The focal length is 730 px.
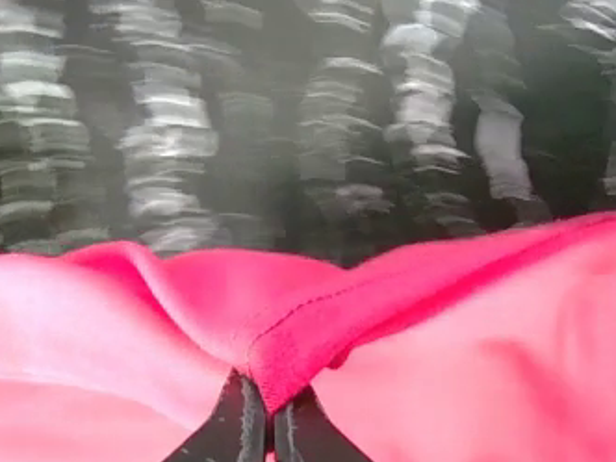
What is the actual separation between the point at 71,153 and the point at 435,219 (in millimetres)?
351

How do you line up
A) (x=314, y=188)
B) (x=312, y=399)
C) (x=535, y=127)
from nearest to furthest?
(x=312, y=399)
(x=535, y=127)
(x=314, y=188)

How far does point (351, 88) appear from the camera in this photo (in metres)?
0.50

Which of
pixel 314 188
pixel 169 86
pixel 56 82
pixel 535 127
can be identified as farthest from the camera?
pixel 56 82

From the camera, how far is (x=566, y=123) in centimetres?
42.3

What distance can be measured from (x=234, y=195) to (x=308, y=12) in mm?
141

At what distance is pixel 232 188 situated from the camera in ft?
1.80

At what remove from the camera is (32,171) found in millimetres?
677

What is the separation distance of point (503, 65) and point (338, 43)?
4.62 inches

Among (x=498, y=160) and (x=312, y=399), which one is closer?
(x=312, y=399)

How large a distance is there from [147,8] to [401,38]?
23.4 centimetres

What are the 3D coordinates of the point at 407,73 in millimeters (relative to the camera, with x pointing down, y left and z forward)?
(-100, -63, 476)

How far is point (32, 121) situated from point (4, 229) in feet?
0.36

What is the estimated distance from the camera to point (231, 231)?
1.801 feet

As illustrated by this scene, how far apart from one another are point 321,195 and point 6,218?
1.174 ft

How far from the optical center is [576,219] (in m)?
0.42

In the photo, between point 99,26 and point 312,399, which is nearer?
point 312,399

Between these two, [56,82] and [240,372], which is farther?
[56,82]

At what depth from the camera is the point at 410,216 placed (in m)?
0.47

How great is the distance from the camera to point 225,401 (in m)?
0.12

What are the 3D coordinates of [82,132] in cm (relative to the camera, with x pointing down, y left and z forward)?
(-8.6, 20.0, 64.1)

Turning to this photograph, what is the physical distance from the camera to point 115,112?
24.34 inches

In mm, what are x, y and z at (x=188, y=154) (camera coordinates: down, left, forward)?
(-59, 95, 574)
